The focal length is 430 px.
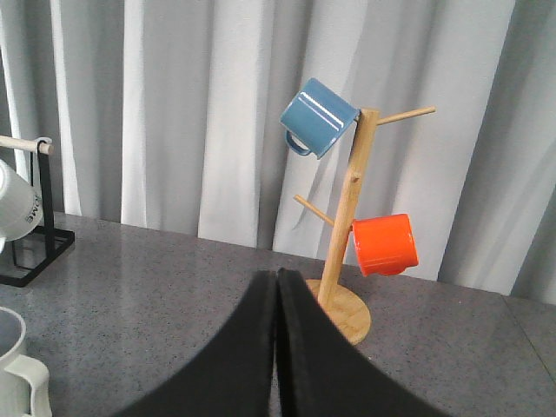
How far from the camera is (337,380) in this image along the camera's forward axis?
6.5 cm

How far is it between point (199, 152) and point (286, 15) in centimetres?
25.5

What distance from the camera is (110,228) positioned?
725 millimetres

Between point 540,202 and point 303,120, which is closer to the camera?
point 303,120

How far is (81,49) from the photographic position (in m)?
0.645

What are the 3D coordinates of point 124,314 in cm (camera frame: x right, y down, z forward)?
(-19.0, 14.7, 54.3)

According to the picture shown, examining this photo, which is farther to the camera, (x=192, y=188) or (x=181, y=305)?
(x=192, y=188)

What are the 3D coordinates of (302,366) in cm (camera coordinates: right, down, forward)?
(0.4, 2.7, 7.0)

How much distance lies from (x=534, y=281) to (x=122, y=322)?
65.2 cm

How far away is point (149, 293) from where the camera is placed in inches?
23.12

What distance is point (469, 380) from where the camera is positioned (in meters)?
0.523

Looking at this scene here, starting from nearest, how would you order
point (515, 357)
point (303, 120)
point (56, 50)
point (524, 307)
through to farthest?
point (303, 120) < point (515, 357) < point (56, 50) < point (524, 307)

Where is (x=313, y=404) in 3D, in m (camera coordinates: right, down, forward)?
(0.005, 0.028, 0.058)

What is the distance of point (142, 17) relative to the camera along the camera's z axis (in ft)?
1.942

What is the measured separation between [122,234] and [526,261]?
674 millimetres

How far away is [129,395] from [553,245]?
65.8 centimetres

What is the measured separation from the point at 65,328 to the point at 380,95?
51.4 cm

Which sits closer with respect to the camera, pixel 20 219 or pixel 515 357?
pixel 20 219

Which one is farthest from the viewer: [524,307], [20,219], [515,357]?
[524,307]

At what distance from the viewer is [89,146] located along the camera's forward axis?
0.713m

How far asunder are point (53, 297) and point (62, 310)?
0.031 metres

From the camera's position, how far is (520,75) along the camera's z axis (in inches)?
23.08

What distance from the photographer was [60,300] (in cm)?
55.1
